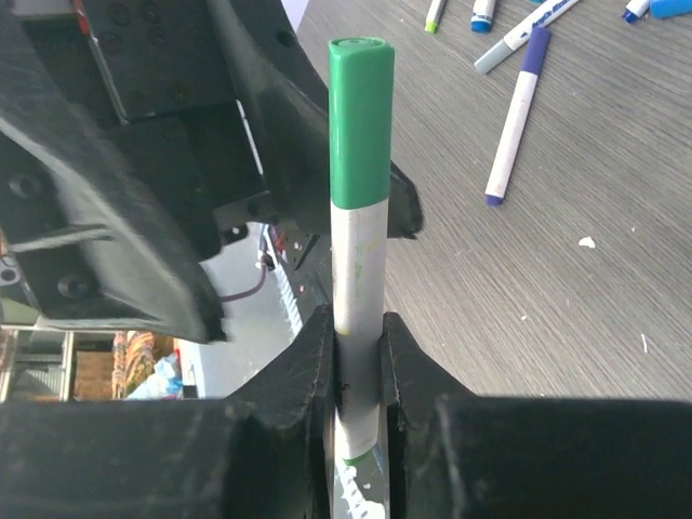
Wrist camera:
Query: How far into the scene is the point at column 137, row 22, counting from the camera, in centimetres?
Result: 15.0 centimetres
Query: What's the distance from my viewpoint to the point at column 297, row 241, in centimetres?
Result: 58.6 centimetres
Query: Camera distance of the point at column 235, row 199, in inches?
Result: 7.0 inches
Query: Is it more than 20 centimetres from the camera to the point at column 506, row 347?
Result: yes
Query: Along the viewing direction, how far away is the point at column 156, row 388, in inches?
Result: 129.0 inches
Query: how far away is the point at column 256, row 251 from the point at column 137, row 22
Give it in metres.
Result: 0.582 metres
